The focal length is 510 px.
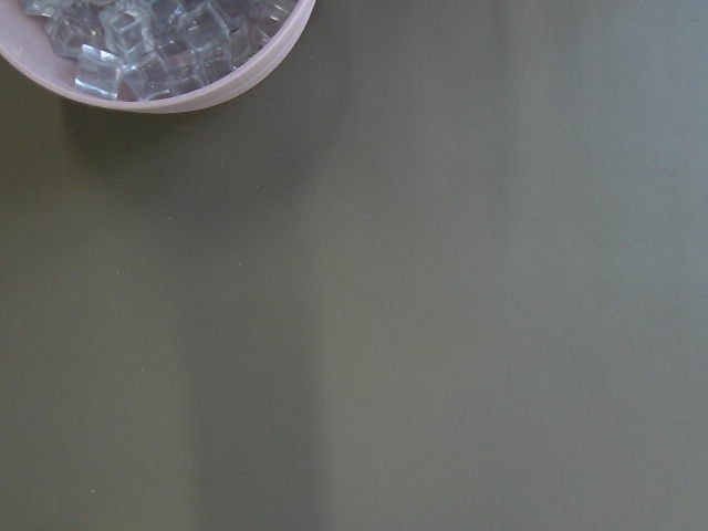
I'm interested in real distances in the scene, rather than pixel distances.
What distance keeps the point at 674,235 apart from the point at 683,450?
0.475ft

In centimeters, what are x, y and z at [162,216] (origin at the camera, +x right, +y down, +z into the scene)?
(-13.4, -3.3, 35.5)

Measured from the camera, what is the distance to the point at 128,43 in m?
0.298

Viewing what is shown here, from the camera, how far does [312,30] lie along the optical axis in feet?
1.132

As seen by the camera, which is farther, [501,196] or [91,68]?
[501,196]

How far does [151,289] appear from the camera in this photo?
1.171ft

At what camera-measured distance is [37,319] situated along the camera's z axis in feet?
1.187

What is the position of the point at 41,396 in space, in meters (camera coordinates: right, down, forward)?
(-0.224, 0.095, 0.363)

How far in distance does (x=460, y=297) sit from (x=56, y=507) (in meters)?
0.324

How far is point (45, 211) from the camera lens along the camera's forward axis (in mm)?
359

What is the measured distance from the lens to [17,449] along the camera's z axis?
0.366 m

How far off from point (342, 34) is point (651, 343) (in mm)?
292

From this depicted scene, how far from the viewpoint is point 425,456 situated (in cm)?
35.1

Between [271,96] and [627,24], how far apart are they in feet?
0.787

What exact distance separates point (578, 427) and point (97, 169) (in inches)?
14.71

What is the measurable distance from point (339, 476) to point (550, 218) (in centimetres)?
22.7

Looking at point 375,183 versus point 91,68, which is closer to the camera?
point 91,68

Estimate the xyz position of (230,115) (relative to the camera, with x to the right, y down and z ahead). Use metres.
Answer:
(-0.085, -0.101, 0.350)

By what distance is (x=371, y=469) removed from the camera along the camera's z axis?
353mm

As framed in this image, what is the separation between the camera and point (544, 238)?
0.342 meters

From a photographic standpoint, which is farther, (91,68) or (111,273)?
(111,273)
